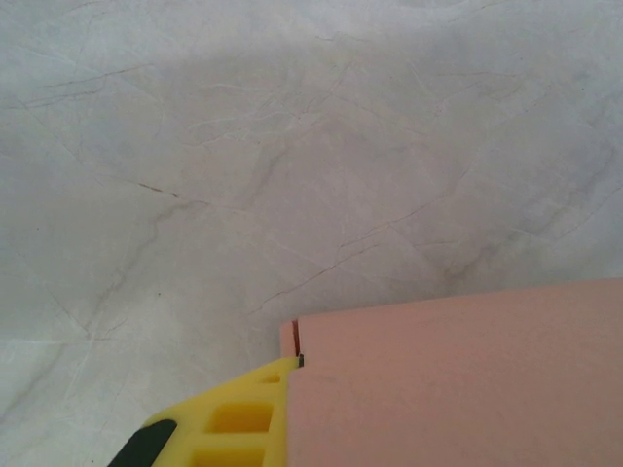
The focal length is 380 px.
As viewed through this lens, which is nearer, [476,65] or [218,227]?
[218,227]

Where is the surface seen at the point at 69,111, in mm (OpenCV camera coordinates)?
(-107, -56, 171)

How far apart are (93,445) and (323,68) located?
0.205m

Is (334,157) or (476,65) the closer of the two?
(334,157)

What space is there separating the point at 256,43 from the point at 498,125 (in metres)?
0.148

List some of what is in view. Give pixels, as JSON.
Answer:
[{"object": "card panel", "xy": [457, 379]}]

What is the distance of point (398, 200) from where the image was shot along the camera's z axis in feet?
0.663

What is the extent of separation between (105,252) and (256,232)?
66 millimetres

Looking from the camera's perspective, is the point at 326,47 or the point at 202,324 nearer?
the point at 202,324

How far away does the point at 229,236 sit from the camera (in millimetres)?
179

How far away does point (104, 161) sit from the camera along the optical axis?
17.1 centimetres

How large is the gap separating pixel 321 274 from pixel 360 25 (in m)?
0.142

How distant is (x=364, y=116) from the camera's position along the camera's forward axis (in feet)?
0.675

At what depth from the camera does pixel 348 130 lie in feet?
0.662

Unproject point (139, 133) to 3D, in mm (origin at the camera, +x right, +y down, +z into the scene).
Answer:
(-77, -47, 176)

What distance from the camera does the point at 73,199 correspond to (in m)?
0.165

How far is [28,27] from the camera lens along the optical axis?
17.2 centimetres

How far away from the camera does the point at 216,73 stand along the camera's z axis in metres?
0.190
